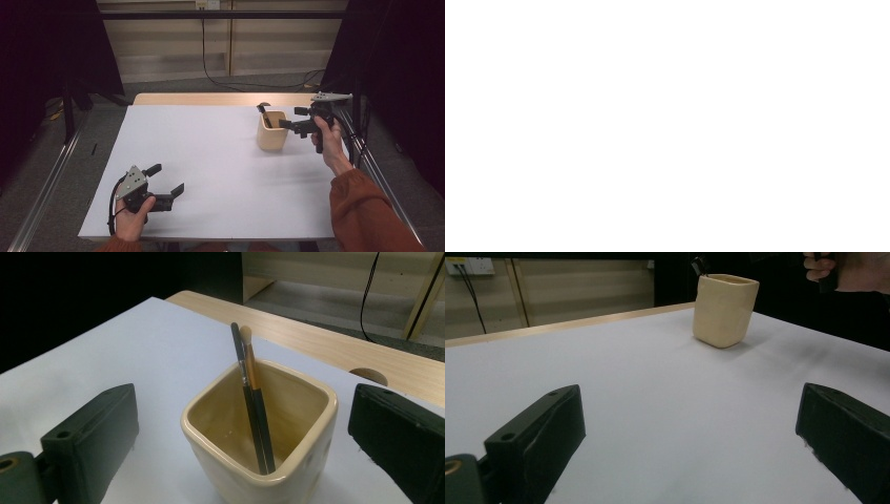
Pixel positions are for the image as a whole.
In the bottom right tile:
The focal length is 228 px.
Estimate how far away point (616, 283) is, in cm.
159.5
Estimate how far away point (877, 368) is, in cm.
38.5
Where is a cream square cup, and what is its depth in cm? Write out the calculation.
Position in the image: (725, 310)
Edge pixels: (695, 305), (750, 316)
Size in the image = sqrt((750 - 695)^2 + (316 - 305)^2) = 56 px
True size: about 9.6 cm
Distance = focal length * true size / size in the image = 228 * 9.6 / 56 = 39.1 cm
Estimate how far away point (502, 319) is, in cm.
122.3
